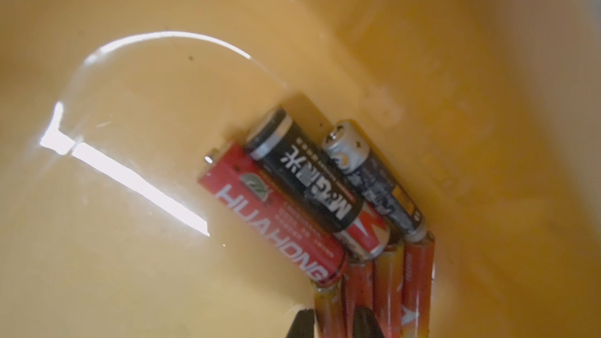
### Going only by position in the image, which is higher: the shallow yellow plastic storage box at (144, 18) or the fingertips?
the shallow yellow plastic storage box at (144, 18)

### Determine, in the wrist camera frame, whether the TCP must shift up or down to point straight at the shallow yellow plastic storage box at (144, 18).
up

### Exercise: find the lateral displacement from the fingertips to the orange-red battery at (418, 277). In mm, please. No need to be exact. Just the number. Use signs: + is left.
-27

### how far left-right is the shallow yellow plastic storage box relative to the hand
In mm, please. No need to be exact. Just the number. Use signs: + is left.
+45

